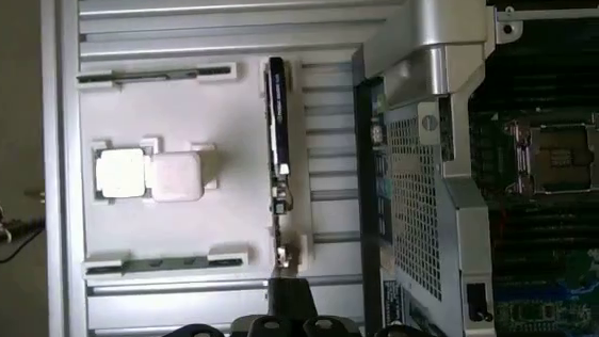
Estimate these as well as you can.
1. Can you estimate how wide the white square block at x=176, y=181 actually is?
Around 2.8 cm
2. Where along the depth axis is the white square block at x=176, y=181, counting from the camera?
Around 24.2 cm
